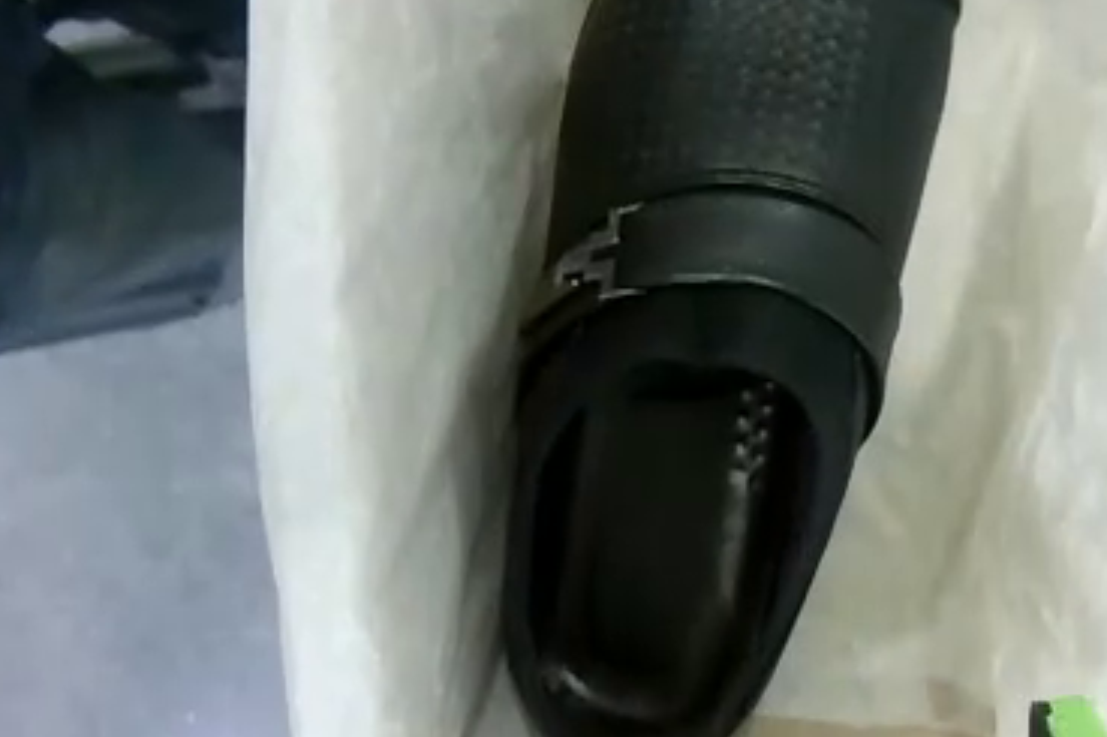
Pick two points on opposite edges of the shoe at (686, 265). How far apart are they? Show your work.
Real span: about 7.6 cm
Endpoints: (549, 237), (900, 309)
Span in pixels = sqrt((900 - 549)^2 + (309 - 237)^2) = 358 px
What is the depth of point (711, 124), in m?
0.213
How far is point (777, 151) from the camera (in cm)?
21.0
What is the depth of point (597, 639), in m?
0.240
